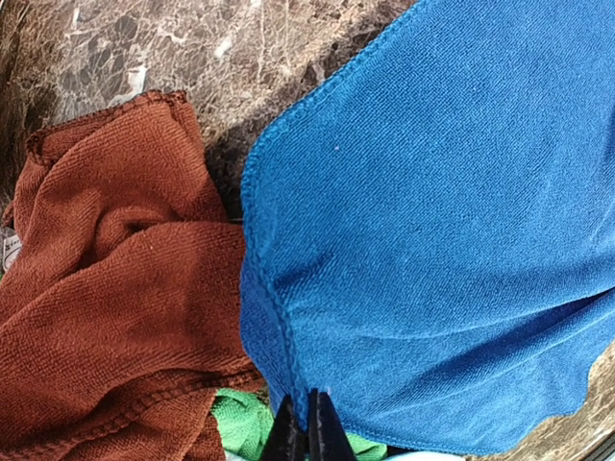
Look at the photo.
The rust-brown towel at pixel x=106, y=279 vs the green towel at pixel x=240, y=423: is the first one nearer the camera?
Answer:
yes
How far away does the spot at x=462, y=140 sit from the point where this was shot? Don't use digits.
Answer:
twelve centimetres
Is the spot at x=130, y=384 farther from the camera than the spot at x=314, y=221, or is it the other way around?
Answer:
the spot at x=314, y=221
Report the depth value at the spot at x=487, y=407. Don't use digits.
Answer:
sixteen centimetres
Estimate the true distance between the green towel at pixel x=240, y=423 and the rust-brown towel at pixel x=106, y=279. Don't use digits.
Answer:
nine centimetres
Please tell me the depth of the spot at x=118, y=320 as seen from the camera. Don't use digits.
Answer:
ten centimetres
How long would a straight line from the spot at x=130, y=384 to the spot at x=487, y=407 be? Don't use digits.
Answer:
nineteen centimetres
